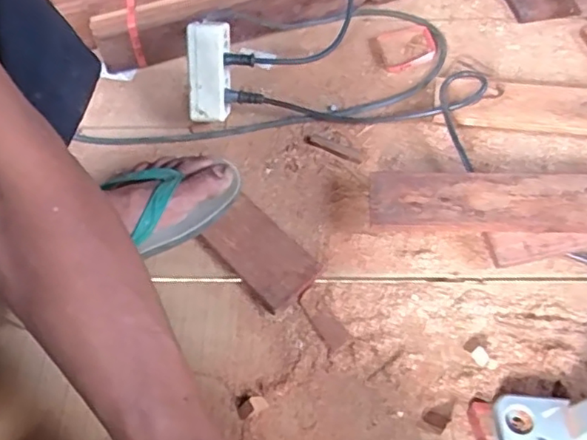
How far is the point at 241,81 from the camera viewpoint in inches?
28.88

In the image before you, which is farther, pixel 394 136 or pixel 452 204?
pixel 394 136

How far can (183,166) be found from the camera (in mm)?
591

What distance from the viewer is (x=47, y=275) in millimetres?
337

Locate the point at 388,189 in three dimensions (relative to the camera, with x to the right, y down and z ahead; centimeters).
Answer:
(9.5, -3.1, 58.1)

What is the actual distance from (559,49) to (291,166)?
379mm

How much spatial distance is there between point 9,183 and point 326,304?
314 millimetres

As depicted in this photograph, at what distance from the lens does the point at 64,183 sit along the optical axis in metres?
0.34

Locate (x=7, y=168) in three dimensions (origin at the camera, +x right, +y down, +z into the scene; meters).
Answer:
(-0.157, -0.029, 0.323)

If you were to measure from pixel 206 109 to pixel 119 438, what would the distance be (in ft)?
1.27

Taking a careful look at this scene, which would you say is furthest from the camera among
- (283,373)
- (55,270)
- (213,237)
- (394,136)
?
(394,136)

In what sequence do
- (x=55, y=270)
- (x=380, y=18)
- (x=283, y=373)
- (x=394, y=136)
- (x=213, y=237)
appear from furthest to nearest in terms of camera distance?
(x=380, y=18), (x=394, y=136), (x=213, y=237), (x=283, y=373), (x=55, y=270)

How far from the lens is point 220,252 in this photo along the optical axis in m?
0.59

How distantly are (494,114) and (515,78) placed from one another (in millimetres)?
69

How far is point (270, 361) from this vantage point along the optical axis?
531mm

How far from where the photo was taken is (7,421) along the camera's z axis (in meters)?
0.51

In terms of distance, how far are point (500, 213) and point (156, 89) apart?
0.44 m

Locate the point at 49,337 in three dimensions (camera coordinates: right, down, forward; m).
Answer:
(-0.142, 0.068, 0.346)

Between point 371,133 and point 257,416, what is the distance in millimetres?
334

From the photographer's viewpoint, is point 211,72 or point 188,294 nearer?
point 188,294

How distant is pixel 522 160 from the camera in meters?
0.64

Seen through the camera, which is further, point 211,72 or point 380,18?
point 380,18

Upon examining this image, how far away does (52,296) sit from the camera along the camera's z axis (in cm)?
34.0
